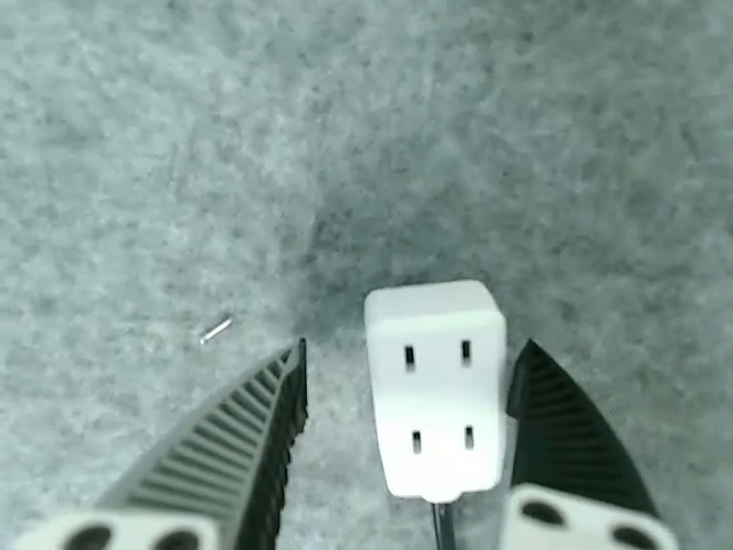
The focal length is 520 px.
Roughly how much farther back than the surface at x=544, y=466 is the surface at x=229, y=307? From the viewpoint, the surface at x=229, y=307 is farther than the surface at x=544, y=466 by approximately 4.3cm.
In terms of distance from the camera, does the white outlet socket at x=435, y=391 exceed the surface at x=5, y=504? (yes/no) No.
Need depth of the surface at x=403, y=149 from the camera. The surface at x=403, y=149 appears at a camera distance of 11.5cm.
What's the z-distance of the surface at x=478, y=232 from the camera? Measured from the camera, the surface at x=478, y=232 is 12.2cm away.
